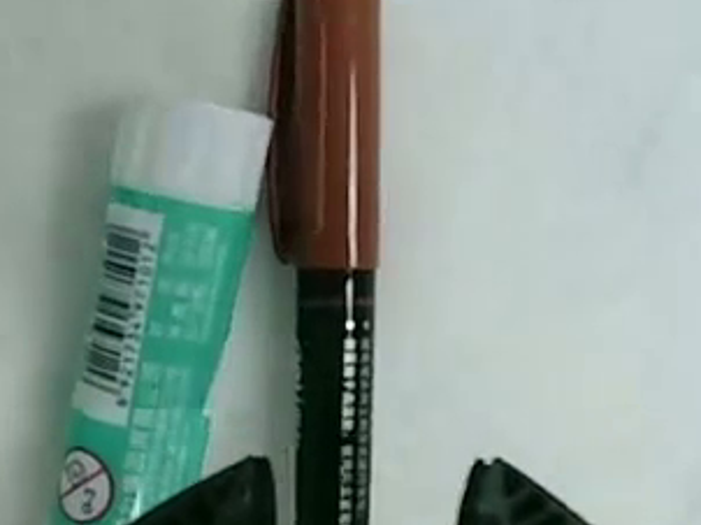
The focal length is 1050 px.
What depth does the camera see the pen near (333, 310) at? A rough figure will do. Answer: 0.14m.
Measure the straight-line distance from the glue stick near (145, 349) to point (678, 154). A rough figure will do. Answer: 0.09m.
Taking depth into account, what's the distance between the pen near (333, 310) and point (504, 435)? A rough figure will do. Answer: 0.04m.
Estimate depth: point (412, 173). A rough figure will do. Answer: 0.16m.
What's the range from the camera to the glue stick near (145, 349)? A rough figure will do. Answer: 0.14m.
Give the 3D distance separating point (537, 147) and point (412, 173). A rough figure will do. Answer: 0.02m.
